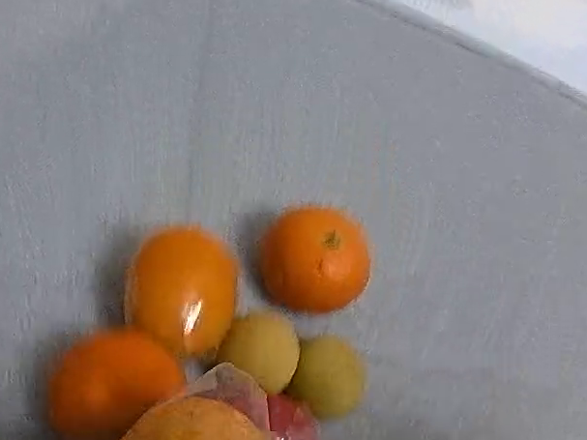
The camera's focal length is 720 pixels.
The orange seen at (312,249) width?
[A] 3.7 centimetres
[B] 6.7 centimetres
A

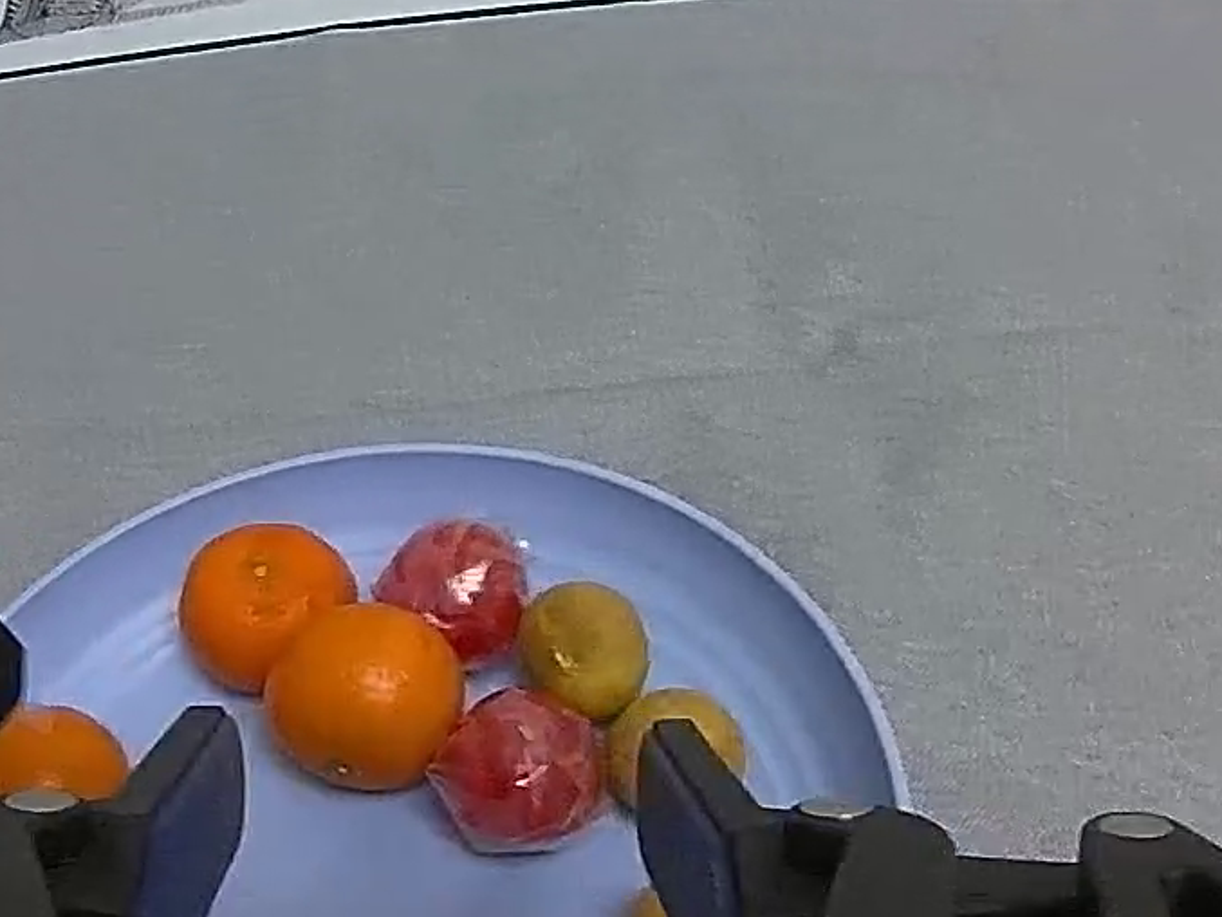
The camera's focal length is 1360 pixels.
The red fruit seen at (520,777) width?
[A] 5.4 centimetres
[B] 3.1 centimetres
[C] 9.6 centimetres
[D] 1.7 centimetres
B

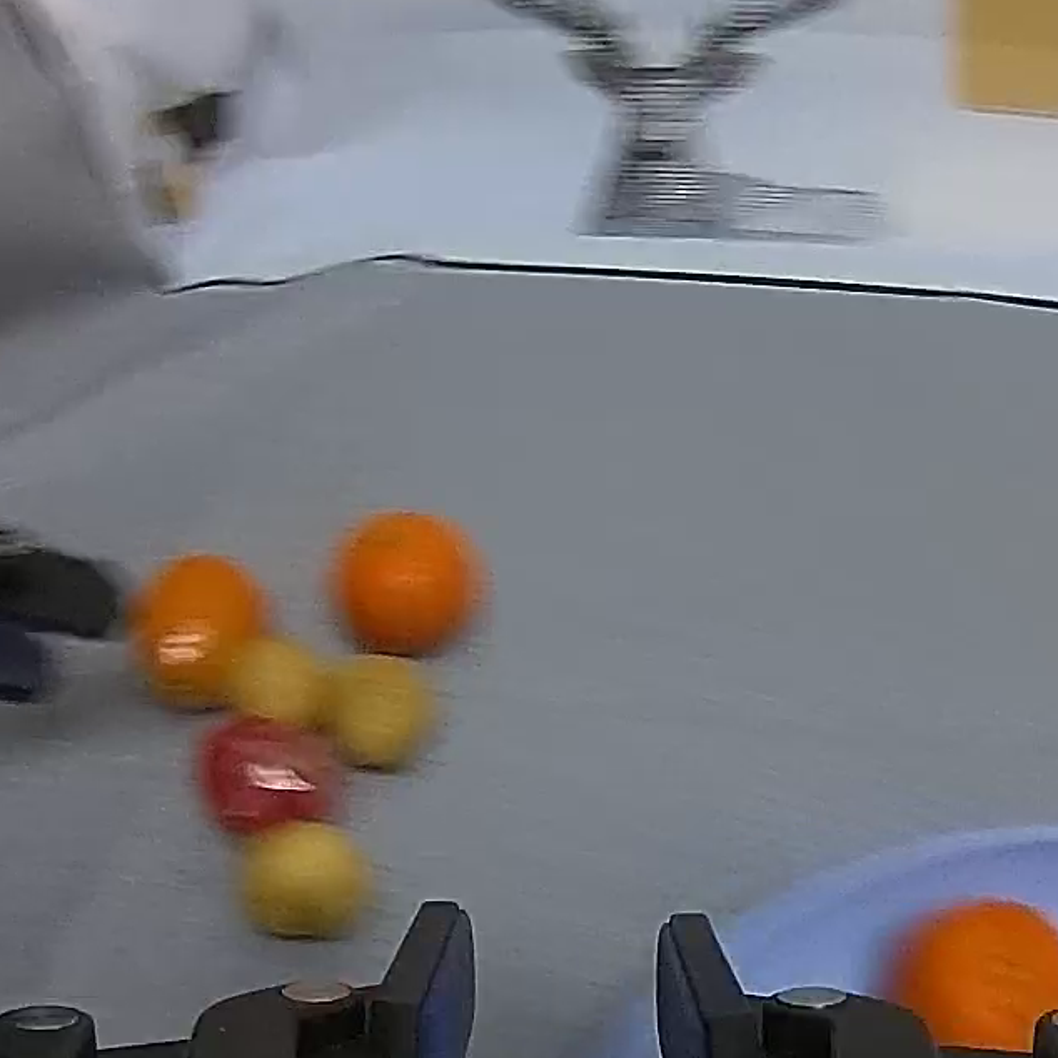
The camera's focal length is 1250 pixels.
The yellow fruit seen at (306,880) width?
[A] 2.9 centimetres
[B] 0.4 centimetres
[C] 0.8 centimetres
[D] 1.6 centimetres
A

